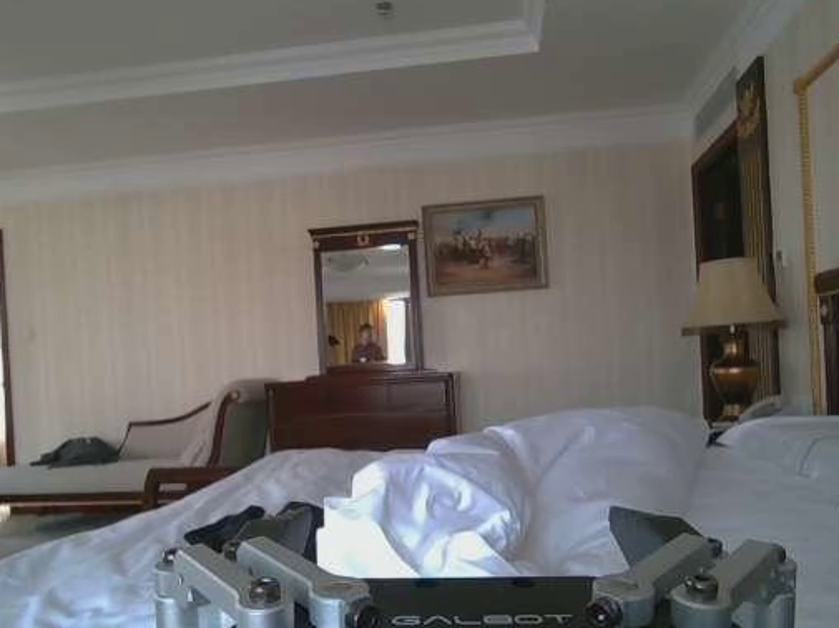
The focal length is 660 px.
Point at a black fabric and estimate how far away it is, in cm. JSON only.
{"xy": [82, 449], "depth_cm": 428.0}
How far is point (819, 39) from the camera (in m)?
2.427
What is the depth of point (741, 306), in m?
2.779
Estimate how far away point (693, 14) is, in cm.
302.5
